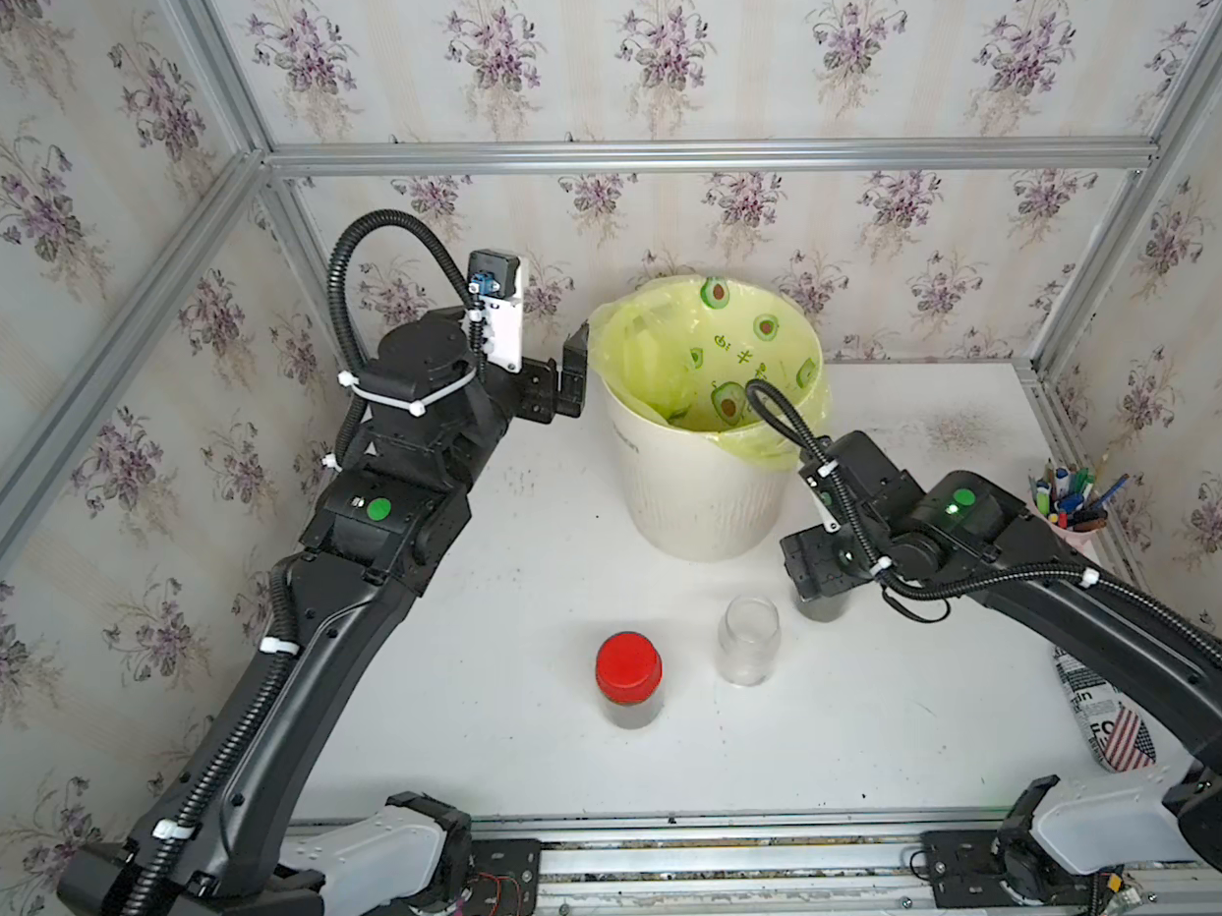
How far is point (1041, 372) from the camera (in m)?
1.273
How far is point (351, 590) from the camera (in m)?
0.435
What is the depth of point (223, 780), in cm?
38.5
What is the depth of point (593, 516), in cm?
102.7
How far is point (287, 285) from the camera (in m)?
1.063
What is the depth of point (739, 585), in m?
0.981
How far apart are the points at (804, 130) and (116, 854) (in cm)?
99.1
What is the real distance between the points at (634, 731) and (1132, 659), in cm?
56.0
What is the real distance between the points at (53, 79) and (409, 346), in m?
0.522
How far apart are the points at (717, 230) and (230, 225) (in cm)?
63.9
